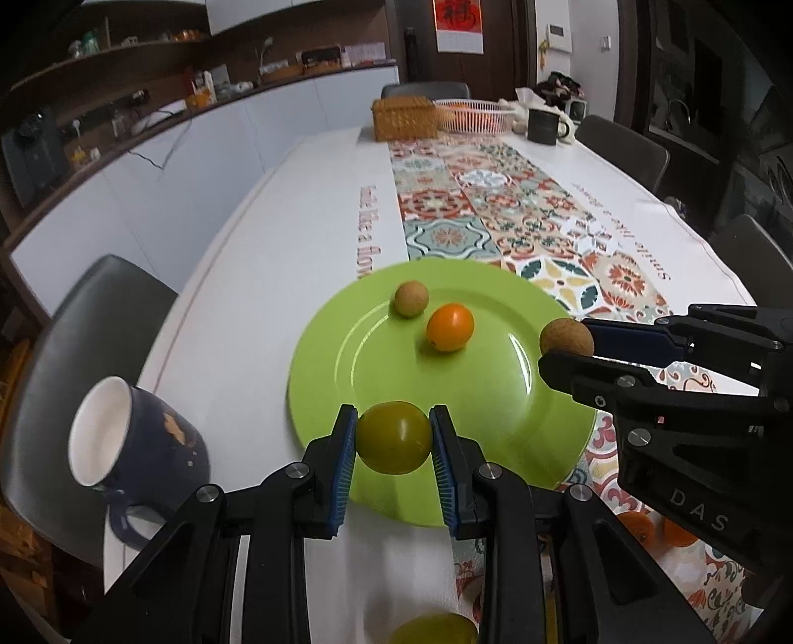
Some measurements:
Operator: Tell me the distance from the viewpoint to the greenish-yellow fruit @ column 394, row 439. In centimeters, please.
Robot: That's 10 cm.
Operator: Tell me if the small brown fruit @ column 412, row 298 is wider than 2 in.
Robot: No
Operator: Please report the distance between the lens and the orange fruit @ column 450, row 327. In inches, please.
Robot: The camera is 8 in from the orange fruit @ column 450, row 327.
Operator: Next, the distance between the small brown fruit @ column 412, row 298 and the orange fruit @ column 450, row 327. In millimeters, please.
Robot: 42 mm or so.
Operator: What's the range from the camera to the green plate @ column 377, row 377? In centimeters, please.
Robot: That's 22 cm.
